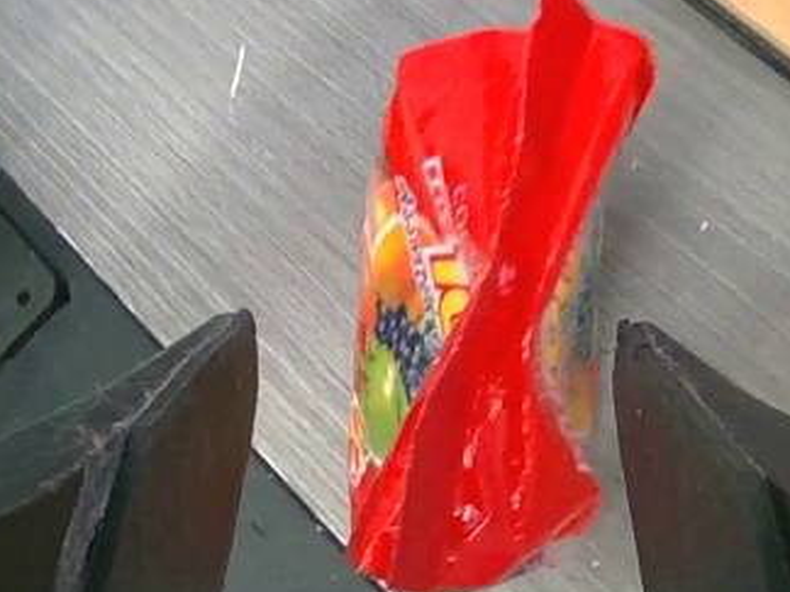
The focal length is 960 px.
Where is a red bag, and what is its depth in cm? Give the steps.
Position in the image: (479, 369)
Endpoints: (452, 590), (524, 29)
Size in pixels = √((524 - 452)² + (590 - 29)²) = 566 px
Actual size ≈ 12.4 cm
Distance = focal length × actual size / size in pixels = 960 × 12.4 / 566 = 21.0 cm
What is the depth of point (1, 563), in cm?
6.6
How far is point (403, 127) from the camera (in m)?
0.242
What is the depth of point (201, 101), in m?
0.402
